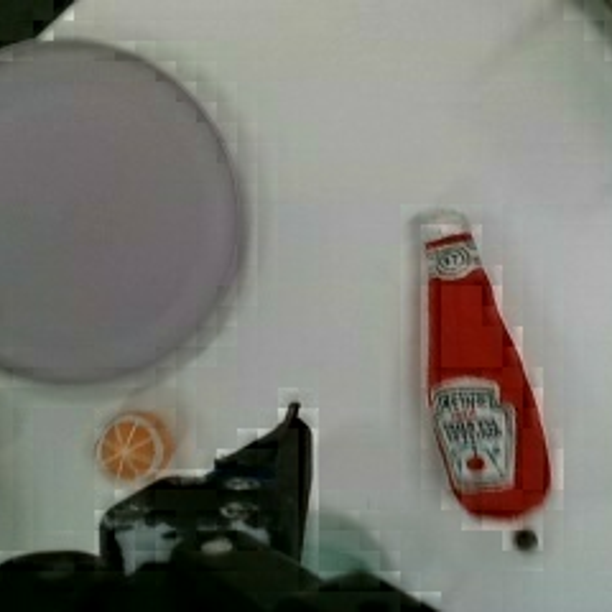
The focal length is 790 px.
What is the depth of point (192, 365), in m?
0.563
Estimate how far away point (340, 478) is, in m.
0.572
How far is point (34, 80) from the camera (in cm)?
52.9
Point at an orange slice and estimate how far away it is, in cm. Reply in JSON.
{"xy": [136, 447], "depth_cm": 54.9}
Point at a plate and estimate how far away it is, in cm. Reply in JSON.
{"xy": [72, 235], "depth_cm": 54.4}
